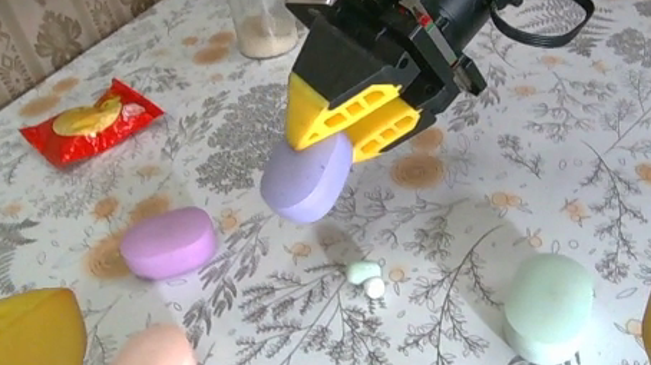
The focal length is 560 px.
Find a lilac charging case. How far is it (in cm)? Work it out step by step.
Pixel: (169, 244)
Edge pixels: (125, 259), (214, 230)
Size in the image = √((214 - 125)² + (259 - 230)²) = 94 px
True size ≈ 5.8 cm
Depth = focal length × true size / size in the image = 560 × 5.8 / 94 = 34.6 cm
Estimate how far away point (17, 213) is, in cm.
43.7
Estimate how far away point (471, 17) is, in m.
0.295
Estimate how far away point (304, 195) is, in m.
0.289
